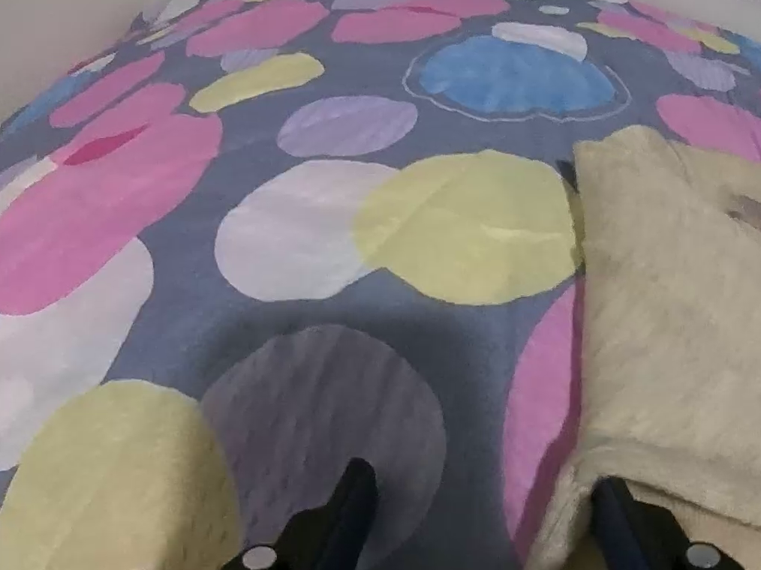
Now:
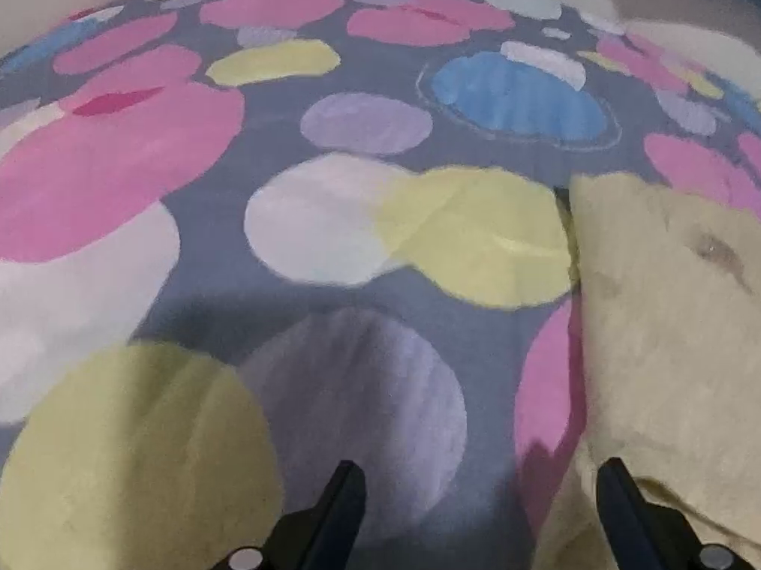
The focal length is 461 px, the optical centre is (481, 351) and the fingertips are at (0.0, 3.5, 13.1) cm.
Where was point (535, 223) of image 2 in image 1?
[533, 205]
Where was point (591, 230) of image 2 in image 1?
[596, 204]
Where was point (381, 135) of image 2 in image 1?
[362, 135]
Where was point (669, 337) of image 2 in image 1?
[695, 314]
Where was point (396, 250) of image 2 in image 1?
[372, 255]
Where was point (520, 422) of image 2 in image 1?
[510, 430]
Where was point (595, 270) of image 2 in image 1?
[598, 246]
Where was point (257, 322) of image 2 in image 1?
[222, 351]
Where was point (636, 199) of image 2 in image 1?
[649, 163]
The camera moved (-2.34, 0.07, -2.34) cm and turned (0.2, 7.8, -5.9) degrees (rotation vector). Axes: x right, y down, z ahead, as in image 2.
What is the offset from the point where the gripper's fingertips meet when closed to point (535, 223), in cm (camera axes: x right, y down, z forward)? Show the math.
In image 1: (533, 205)
Lens distortion: small
Corrected for the turn = (533, 205) rotated by (-0.2, -7.8, 5.9) degrees = (485, 211)
Shift in x = 485 − 535 = -50 px
Pixels from centre = 485 − 481 = 4 px
Depth = (focal length × move right − pixels from centre × move ahead) ÷ shift = (461 × (-2.34) − 4 × (-2.34)) ÷ (-50) = (-1078.74 − (-9.36)) ÷ (-50) = -1069.38 ÷ (-50) = 21.4 cm
Right of the camera ≈ 2.6 cm
Down from the camera ≈ -6.2 cm
From the fingertips = (right, down, depth) − fingertips = (2.6, -6.2, 21.4) − (0.0, 3.5, 13.1) = (2.6, -9.7, 8.3) cm
Would closing now pinch that exact spot? no
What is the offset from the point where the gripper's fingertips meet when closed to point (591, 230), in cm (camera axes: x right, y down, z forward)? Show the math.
In image 1: (596, 204)
Lens distortion: small
Corrected for the turn = (596, 204) rotated by (-0.2, -7.8, 5.9) degrees = (545, 219)
Shift in x = 545 − 591 = -46 px
Pixels from centre = 545 − 481 = 64 px
Depth = (focal length × move right − pixels from centre × move ahead) ÷ shift = (461 × (-2.34) − 64 × (-2.34)) ÷ (-46) = (-1078.74 − (-149.76)) ÷ (-46) = -928.98 ÷ (-46) = 20.2 cm
Right of the camera ≈ 5.0 cm
Down from the camera ≈ -5.6 cm
From the fingertips = (right, down, depth) − fingertips = (5.0, -5.6, 20.2) − (0.0, 3.5, 13.1) = (5.0, -9.1, 7.1) cm
Would closing now pinch that exact spot? no
